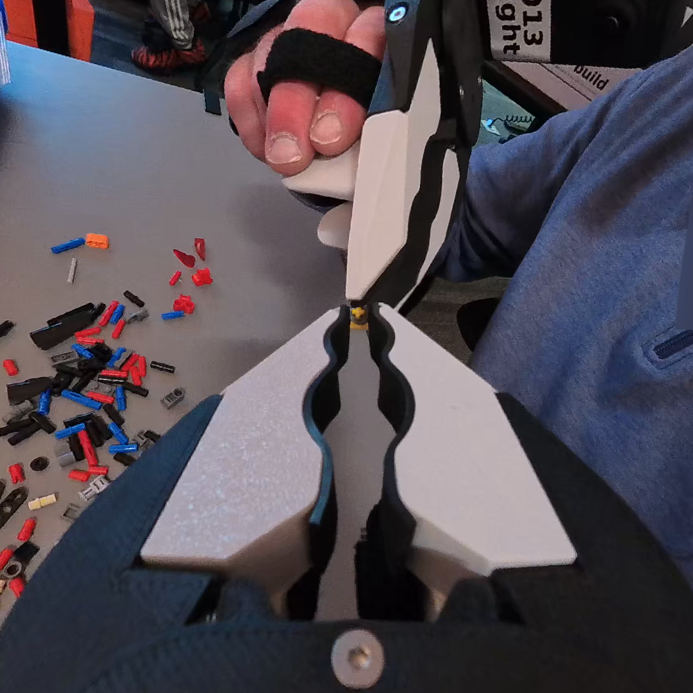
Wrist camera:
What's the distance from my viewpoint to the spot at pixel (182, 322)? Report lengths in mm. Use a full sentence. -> The z-distance from the camera to the spot at pixel (182, 322) is 348 millimetres.
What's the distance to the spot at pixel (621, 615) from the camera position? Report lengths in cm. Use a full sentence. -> From the viewpoint of this photo, the spot at pixel (621, 615) is 5.5 centimetres away.
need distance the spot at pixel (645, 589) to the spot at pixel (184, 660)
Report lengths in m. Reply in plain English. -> Straight-line distance, the spot at pixel (645, 589) to the spot at pixel (184, 660): 0.060 metres.
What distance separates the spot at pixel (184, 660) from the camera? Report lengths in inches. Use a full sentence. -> Relative to the camera, the spot at pixel (184, 660) sits at a depth of 1.9 inches.
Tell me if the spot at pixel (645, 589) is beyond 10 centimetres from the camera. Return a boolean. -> False
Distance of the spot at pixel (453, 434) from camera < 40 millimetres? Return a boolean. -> False
